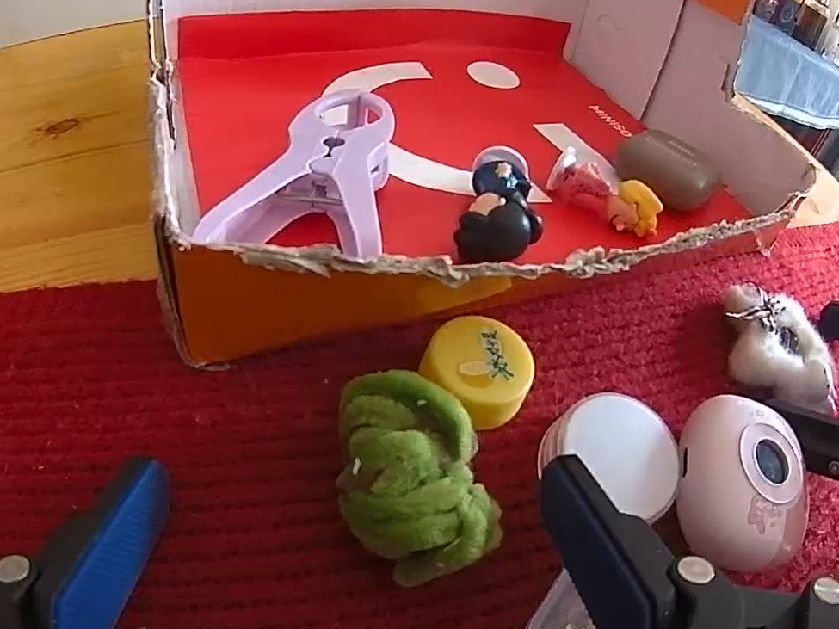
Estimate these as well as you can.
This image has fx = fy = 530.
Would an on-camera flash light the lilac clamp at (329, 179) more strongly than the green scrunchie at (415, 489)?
no
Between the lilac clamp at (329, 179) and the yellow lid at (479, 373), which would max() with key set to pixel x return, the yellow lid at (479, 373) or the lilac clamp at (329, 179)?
the yellow lid
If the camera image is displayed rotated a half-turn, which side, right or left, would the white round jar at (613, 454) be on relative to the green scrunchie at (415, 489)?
left
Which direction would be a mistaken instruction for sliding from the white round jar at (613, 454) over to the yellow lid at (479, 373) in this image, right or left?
right
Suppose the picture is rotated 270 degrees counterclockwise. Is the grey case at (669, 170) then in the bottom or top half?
bottom
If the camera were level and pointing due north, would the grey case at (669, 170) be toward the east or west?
east
